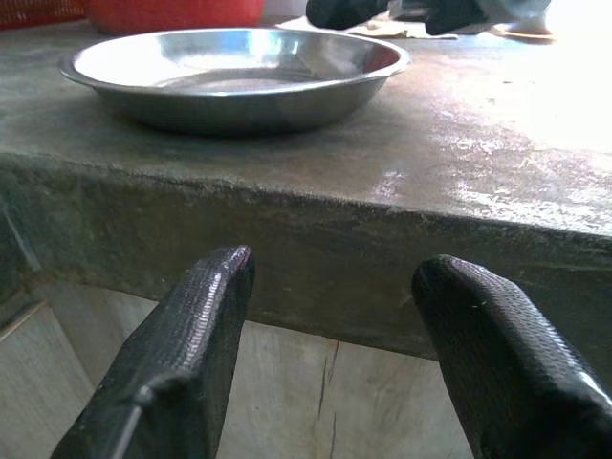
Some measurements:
How far is the plate at pixel 239,77 from me, looking through this camera? [mm]
~272 millimeters
